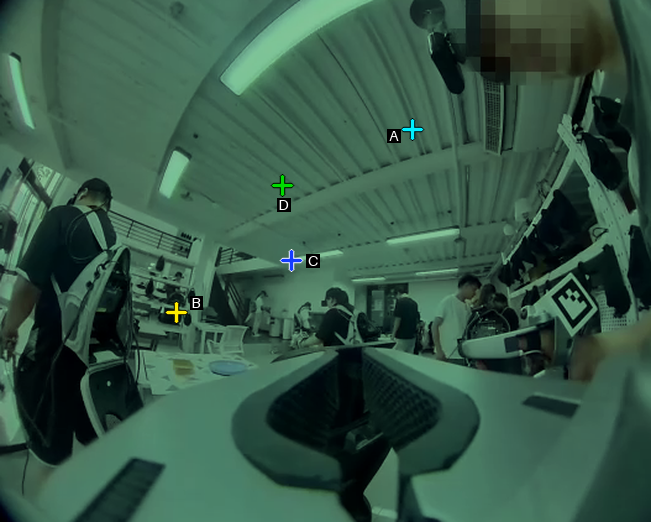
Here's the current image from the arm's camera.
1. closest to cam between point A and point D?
Point A.
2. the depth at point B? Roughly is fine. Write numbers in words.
Three hundred thirty-eight centimetres.
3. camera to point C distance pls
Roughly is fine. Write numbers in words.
Five hundred seven centimetres.
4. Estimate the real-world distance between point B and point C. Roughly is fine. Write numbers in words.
Three hundred one centimetres.
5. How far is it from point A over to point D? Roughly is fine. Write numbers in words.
One hundred eighty-five centimetres.
